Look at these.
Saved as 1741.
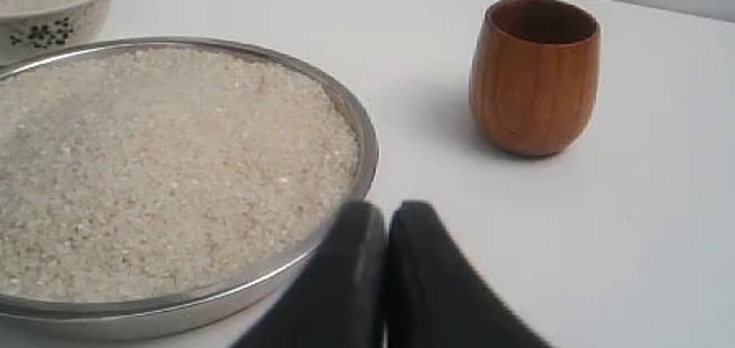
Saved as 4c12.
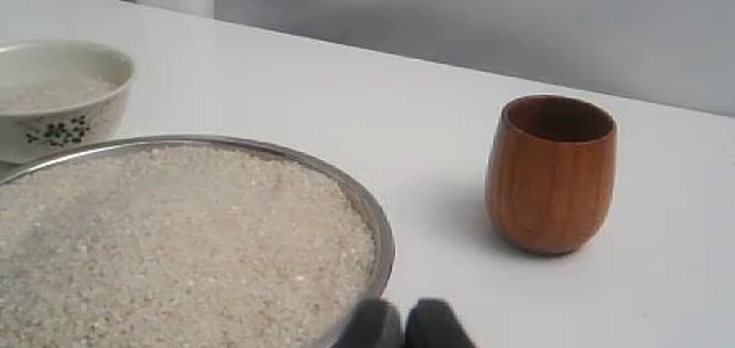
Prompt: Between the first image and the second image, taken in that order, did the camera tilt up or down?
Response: up

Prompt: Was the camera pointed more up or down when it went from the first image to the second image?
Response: up

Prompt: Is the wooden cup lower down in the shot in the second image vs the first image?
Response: yes

